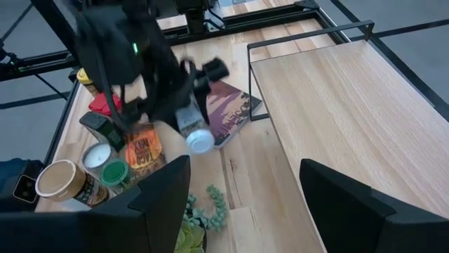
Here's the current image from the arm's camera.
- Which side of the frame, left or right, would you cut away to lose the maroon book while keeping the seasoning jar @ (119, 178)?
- Right
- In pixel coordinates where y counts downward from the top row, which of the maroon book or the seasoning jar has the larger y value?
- The seasoning jar
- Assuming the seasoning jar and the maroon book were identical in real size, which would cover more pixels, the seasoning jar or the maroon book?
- The seasoning jar
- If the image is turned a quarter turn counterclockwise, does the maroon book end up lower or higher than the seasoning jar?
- Higher
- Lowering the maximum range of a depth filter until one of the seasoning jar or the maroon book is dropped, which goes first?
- The maroon book
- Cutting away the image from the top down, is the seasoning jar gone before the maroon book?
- No
